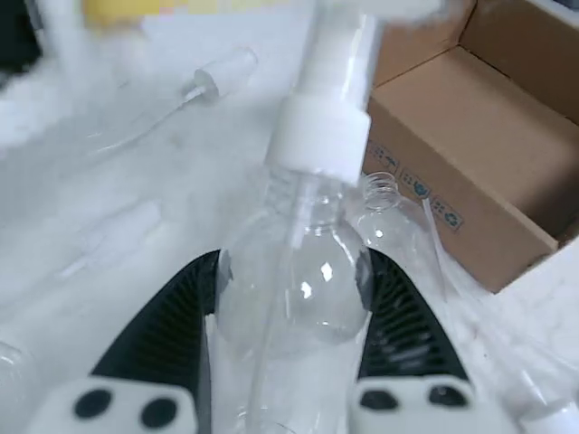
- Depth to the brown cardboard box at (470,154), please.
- It's 11.1 inches away.
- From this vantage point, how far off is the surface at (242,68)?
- I'd say 12.2 inches.
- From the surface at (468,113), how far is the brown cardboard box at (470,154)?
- Estimated: 1.6 inches.
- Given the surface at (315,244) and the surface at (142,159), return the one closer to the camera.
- The surface at (315,244) is the nearer one.
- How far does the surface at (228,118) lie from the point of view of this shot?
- I'd estimate 11.2 inches.
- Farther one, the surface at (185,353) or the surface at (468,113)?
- The more distant is the surface at (468,113).
